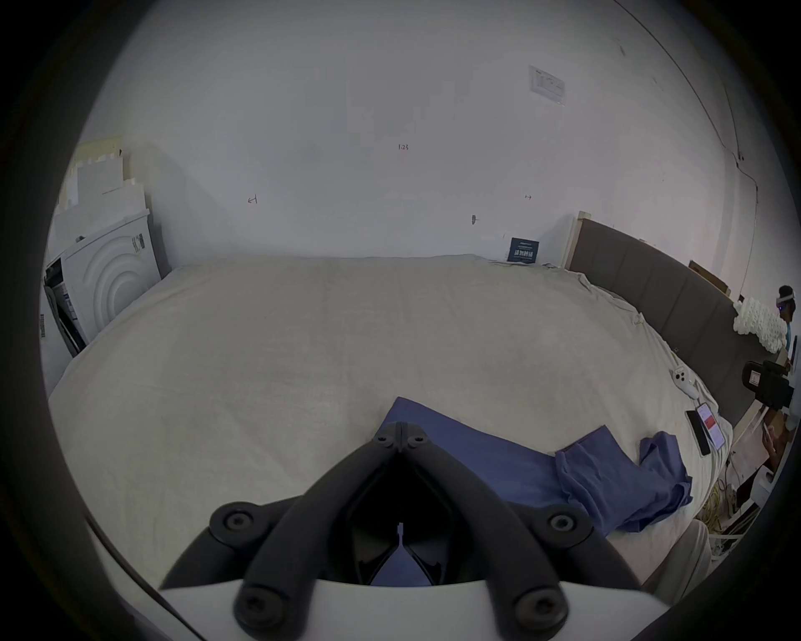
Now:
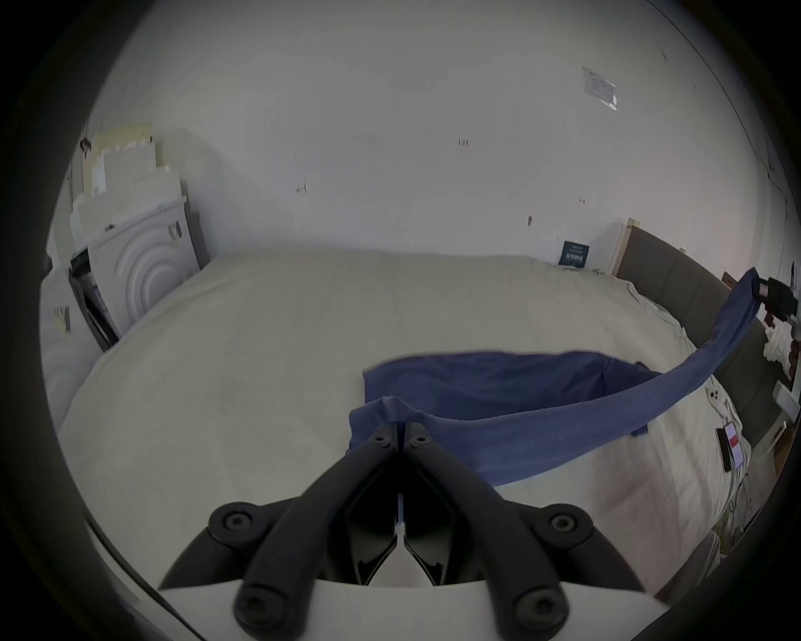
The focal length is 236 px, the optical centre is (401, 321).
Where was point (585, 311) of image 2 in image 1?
[525, 302]
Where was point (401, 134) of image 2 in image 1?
[343, 142]
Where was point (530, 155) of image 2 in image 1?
[472, 156]
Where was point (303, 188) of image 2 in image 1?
[254, 199]
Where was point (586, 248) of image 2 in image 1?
[536, 244]
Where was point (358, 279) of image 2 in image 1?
[297, 282]
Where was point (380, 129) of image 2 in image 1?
[324, 139]
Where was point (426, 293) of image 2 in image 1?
[358, 292]
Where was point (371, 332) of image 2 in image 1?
[298, 328]
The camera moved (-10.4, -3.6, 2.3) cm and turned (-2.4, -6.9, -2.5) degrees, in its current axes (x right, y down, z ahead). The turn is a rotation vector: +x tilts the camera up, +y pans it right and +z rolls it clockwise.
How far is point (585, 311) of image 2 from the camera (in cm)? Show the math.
Same point in image 1: (525, 302)
Lens distortion: too large to triangulate
Estimated depth ≈ 59.0 cm
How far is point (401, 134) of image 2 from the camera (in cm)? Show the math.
Same point in image 1: (343, 142)
Lens distortion: too large to triangulate
Estimated depth ≈ 71.2 cm
